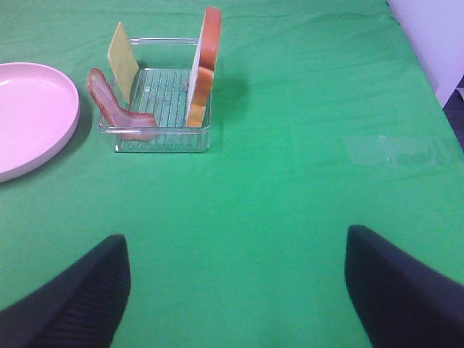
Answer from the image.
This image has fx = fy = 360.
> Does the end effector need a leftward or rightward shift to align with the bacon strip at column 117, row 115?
left
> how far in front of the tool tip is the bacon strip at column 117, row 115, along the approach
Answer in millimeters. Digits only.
356
